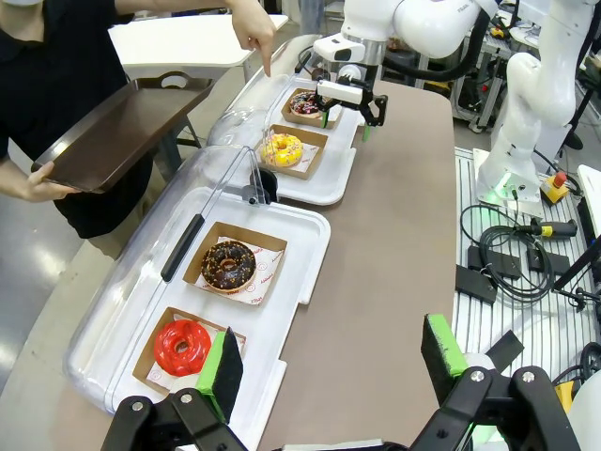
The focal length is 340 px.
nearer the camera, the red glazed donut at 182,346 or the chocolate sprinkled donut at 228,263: The red glazed donut
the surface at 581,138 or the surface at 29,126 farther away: The surface at 581,138
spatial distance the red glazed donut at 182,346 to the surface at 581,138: 344.0 cm
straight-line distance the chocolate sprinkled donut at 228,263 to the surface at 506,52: 211.6 cm
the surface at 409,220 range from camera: 65.1 cm
